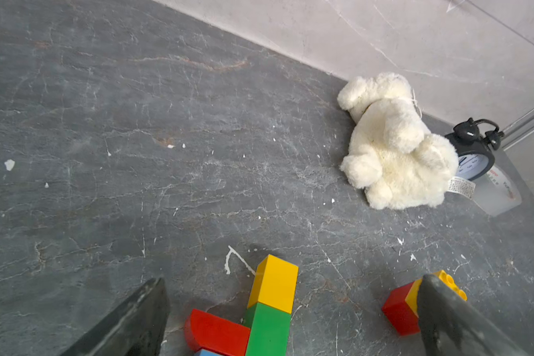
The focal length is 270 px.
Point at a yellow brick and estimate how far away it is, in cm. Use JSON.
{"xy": [273, 290], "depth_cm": 23.2}
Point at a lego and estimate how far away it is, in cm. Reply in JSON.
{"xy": [211, 333], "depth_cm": 19.6}
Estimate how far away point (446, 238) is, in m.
0.425
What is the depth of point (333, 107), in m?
0.505
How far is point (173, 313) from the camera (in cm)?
21.8
